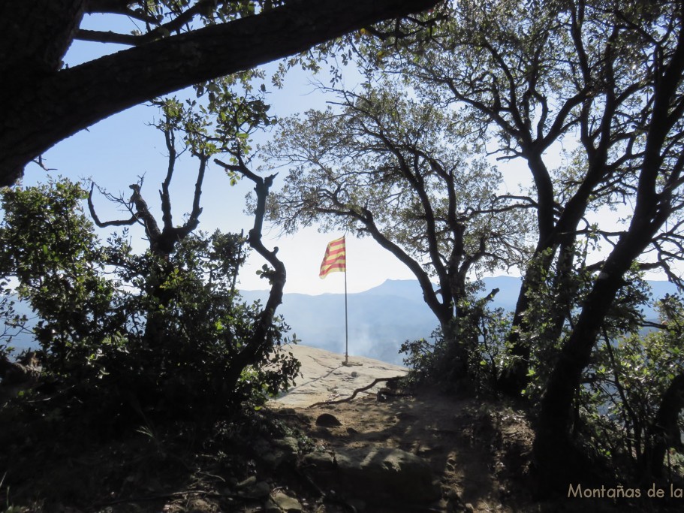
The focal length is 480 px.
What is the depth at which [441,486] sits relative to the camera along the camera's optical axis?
186 inches

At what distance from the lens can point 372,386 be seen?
962 cm

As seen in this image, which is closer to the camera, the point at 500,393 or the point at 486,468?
the point at 486,468

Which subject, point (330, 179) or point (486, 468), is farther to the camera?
point (330, 179)

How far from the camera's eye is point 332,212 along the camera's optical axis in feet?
42.1

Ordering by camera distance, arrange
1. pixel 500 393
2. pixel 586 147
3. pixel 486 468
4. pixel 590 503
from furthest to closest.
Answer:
pixel 586 147 → pixel 500 393 → pixel 486 468 → pixel 590 503

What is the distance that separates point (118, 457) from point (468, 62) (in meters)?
9.50

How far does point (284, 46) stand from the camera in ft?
7.41

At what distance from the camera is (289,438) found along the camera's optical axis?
15.3 feet

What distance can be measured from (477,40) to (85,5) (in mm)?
8042

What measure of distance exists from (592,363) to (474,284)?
8009 mm

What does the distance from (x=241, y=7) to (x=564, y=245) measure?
19.0ft

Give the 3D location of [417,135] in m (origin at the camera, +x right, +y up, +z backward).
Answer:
(1.78, 2.83, -11.21)

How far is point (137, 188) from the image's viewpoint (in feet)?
24.3

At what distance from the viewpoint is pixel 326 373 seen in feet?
40.7

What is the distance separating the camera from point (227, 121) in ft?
15.8

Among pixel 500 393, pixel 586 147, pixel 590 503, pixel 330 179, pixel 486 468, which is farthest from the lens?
pixel 330 179

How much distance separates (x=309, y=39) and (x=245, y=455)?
3.52 metres

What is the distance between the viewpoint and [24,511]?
316 cm

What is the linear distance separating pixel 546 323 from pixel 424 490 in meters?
2.16

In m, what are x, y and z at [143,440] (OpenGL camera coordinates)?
(-1.74, -1.61, -4.21)

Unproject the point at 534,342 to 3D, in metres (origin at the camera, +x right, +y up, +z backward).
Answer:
(2.11, -0.95, -5.23)

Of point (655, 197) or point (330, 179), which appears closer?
point (655, 197)
